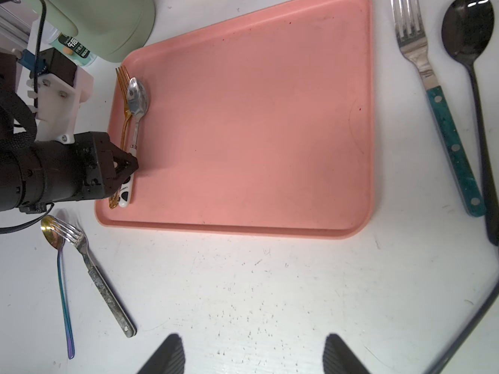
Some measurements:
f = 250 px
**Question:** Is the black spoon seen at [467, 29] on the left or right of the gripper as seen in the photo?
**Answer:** right

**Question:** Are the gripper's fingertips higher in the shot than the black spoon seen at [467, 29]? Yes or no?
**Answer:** no

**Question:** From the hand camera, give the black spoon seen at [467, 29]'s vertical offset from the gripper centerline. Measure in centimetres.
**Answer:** up: 11.8cm

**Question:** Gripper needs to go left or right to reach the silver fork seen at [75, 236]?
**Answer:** left

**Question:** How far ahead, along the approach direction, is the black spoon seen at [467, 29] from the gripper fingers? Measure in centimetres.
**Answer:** roughly 20.9cm

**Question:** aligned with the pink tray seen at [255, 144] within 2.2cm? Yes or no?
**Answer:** yes

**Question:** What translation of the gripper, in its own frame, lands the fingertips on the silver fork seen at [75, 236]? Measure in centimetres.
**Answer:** left: 28.2cm, down: 13.3cm, forward: 26.9cm

